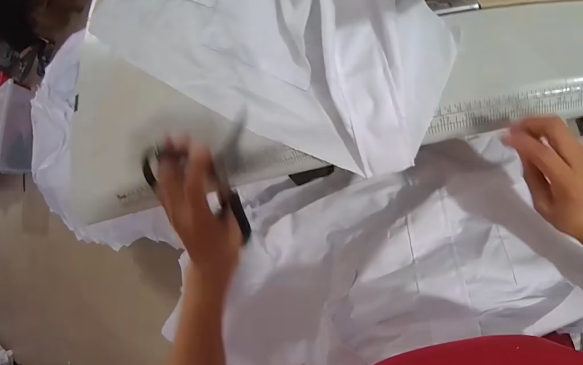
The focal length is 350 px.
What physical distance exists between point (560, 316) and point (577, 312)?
0.103 ft

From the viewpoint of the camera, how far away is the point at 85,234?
1095 mm

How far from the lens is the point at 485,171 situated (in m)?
0.369

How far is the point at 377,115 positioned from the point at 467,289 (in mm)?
199

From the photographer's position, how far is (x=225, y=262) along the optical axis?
0.339 metres

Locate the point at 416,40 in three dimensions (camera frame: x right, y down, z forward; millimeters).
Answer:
(118, -142, 312)

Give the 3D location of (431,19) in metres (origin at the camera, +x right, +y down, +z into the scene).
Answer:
(0.133, -0.166, 0.305)

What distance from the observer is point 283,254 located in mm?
533

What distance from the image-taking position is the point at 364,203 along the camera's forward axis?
1.508 feet

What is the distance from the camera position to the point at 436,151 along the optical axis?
0.418 meters

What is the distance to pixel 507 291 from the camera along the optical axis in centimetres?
30.0

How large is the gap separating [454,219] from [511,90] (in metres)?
0.165

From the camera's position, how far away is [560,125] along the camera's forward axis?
22.5 cm

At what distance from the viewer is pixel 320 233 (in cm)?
50.9

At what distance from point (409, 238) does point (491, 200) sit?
106 mm

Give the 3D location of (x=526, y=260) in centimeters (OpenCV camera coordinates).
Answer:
(25.3, 8.5, 31.3)
